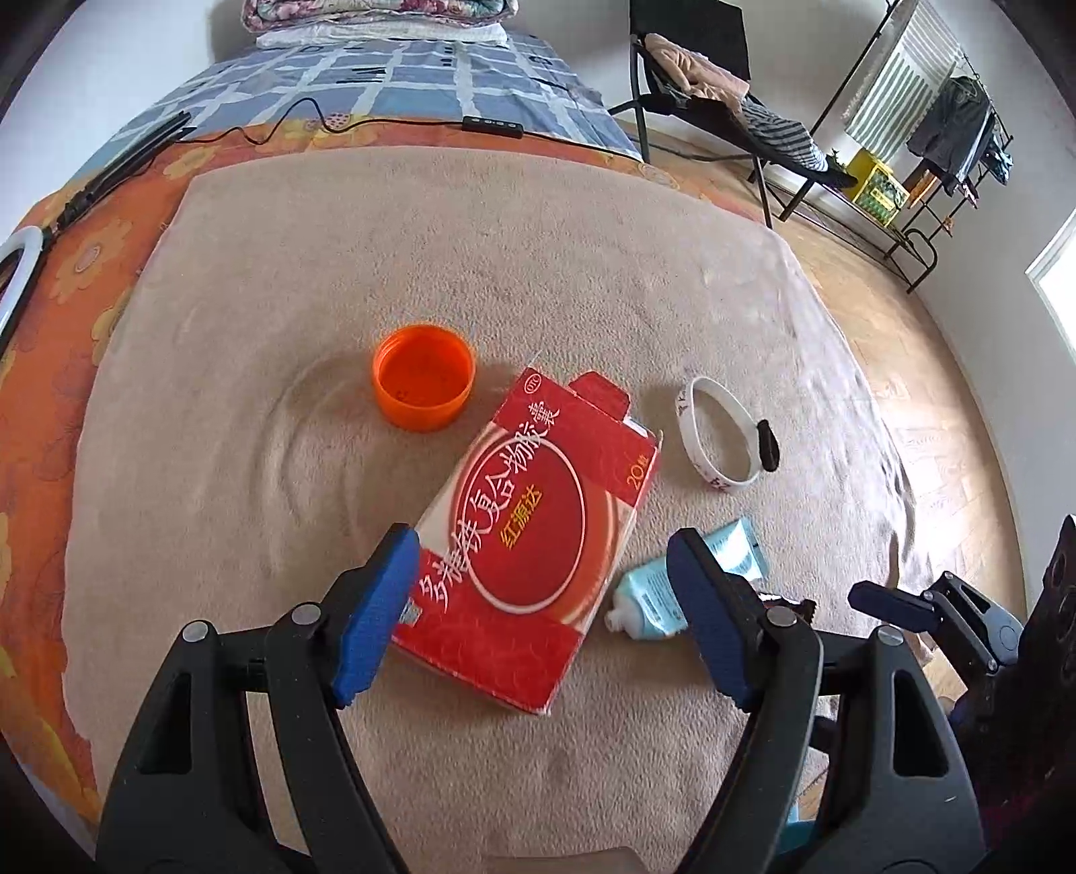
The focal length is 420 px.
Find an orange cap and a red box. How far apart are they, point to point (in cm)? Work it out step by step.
Orange cap: at (424, 385), depth ≈ 18.9 cm
Red box: at (532, 532), depth ≈ 15.4 cm
Gap in the image plane ≈ 7.8 cm
Depth gap = 18.9 - 15.4 = 3.5 cm
Distance = sqrt(gap in the image plane^2 + depth gap^2) = sqrt(7.8^2 + 3.5^2) = 8.5 cm
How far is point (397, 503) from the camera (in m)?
0.162
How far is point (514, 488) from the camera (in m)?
0.160
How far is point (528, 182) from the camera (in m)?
0.294
